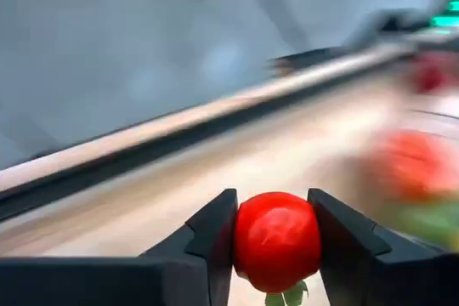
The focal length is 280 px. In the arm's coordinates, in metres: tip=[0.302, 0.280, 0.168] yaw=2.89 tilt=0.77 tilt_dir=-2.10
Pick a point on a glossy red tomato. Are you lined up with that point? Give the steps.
Glossy red tomato: pixel (275, 242)
Going straight down, the gripper lands at: (275, 203)
Gap right in the image ≈ -0.008 m
Gap up in the image ≈ -0.017 m
Image right, in the arm's axes = (cos(yaw), sin(yaw)) = (cos(2.89), sin(2.89)) = (-0.969, 0.249)
Image up, in the arm's axes = (-sin(yaw), cos(yaw)) = (-0.249, -0.969)
Move = gap right * image right + gap up * image up = -0.008 * (-0.969, 0.249) + (-0.017) * (-0.249, -0.969) = (0.012, 0.014) m
Goal = tip + move = (0.302, 0.280) + (0.012, 0.014) = (0.314, 0.294) m
Distance to move = sqrt(0.012^2 + 0.014^2) = 0.018 m
Lined up (within 0.02 m)? 0.018 < 0.02, so yes
